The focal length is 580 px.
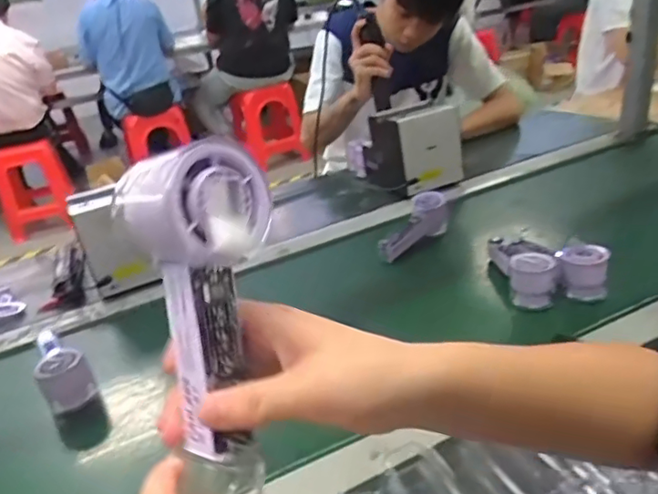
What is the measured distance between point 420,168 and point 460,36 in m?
0.487

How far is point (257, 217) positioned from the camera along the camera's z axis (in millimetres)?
275

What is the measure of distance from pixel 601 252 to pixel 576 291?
59 millimetres

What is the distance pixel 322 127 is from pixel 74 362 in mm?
792

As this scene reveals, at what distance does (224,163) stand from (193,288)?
2.37 inches

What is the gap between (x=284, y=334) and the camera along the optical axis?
0.940 feet

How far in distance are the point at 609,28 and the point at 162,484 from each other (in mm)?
1894

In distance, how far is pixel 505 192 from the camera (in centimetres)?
111.6

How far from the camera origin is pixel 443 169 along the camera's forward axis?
1100 millimetres

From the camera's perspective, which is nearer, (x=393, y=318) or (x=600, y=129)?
(x=393, y=318)

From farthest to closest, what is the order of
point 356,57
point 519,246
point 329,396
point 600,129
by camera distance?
point 600,129
point 356,57
point 519,246
point 329,396

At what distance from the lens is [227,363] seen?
281 mm

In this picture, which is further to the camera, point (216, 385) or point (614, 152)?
point (614, 152)

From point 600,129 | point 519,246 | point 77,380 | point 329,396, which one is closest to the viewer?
point 329,396

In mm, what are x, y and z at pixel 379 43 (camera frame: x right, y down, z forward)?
(102, -410, 1165)

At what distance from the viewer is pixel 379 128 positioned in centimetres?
110.3

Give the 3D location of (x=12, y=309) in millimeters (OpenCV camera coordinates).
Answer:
(-500, 99, 914)

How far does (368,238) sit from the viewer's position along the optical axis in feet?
3.067

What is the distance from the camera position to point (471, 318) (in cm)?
86.9

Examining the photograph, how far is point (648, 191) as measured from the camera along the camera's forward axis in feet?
3.287

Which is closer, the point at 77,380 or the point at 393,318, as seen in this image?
the point at 77,380

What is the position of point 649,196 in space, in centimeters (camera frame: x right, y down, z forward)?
(54.9, -8.7, 99.3)

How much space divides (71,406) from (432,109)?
30.60 inches
